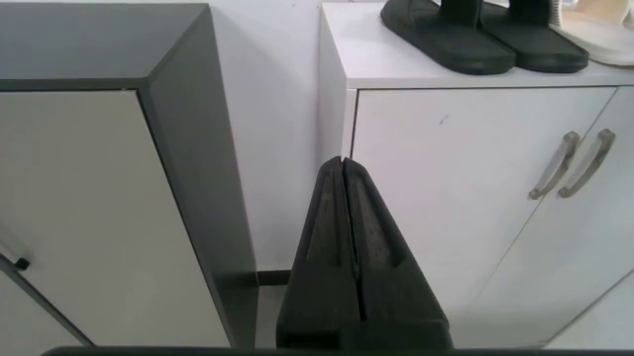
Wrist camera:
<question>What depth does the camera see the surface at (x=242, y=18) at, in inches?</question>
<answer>14.5 inches</answer>
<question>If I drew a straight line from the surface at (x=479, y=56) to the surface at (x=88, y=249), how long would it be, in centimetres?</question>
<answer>36.4 centimetres</answer>
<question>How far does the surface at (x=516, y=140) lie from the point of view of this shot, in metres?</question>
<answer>0.231 metres</answer>
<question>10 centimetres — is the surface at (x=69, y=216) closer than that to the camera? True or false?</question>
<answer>false</answer>
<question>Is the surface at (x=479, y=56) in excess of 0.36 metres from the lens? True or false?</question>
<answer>false</answer>
